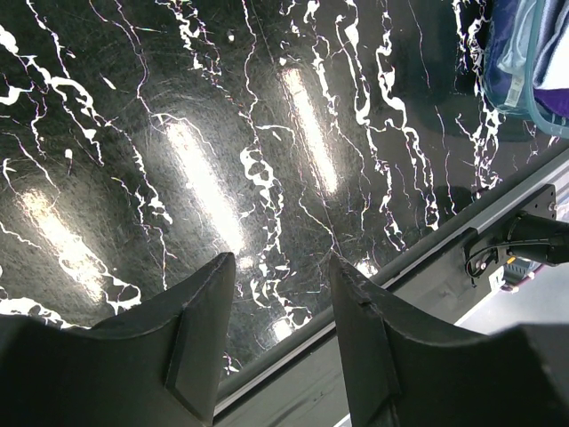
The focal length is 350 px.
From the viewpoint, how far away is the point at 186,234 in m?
0.30

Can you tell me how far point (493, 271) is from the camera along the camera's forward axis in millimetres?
514

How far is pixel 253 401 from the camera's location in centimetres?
37.5

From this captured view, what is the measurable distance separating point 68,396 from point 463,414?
51 mm

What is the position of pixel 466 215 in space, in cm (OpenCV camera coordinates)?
(24.5, -0.1, 46.8)

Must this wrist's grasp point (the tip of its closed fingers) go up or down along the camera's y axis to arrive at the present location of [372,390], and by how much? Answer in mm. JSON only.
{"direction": "down", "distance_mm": 19}

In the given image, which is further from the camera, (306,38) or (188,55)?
(306,38)

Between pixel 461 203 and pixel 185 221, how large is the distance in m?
0.36

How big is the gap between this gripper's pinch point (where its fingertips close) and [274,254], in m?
0.20

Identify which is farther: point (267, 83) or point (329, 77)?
point (329, 77)

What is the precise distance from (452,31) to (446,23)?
0.01 meters

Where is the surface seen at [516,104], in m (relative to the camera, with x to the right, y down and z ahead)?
(0.262, -0.127, 0.389)

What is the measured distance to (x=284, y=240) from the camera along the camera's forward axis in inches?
13.73

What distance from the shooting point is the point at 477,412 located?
4.2 cm

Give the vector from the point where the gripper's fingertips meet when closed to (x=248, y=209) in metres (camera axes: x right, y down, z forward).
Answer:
(-0.033, -0.026, 0.174)

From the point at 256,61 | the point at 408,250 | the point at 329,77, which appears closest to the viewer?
the point at 256,61

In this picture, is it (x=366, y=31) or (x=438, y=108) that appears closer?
(x=366, y=31)

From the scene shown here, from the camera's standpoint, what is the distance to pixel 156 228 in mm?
290

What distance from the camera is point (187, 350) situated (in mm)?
80

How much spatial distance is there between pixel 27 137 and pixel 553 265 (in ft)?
1.93

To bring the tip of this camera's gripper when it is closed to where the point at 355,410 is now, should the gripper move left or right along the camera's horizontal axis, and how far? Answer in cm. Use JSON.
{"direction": "right", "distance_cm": 2.1}

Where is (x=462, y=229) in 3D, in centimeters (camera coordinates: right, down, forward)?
(24.4, 1.7, 47.5)

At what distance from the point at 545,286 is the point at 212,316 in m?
0.70

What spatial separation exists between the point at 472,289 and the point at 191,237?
1.371 feet

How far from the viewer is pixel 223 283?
12.3cm

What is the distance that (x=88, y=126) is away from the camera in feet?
0.83

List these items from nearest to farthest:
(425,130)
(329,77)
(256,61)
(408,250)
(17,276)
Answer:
(17,276) → (256,61) → (329,77) → (425,130) → (408,250)
